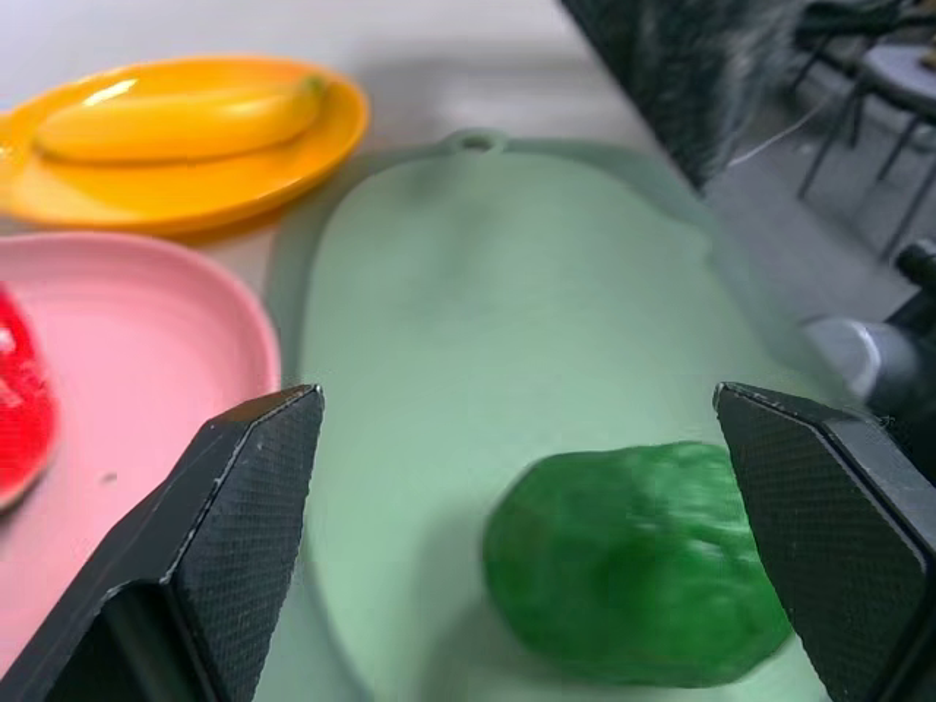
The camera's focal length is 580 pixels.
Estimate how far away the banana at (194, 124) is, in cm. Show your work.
Physical size ≈ 15.0 cm
Endpoints: (33, 139), (317, 113)
Size in pixels = sqrt((317 - 33)^2 + (139 - 113)^2) = 285 px
Depth = focal length * physical size / size in pixels = 580 * 15.0 / 285 = 30.5 cm
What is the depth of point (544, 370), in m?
0.211
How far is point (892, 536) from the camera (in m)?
0.060
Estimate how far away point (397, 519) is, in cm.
16.7
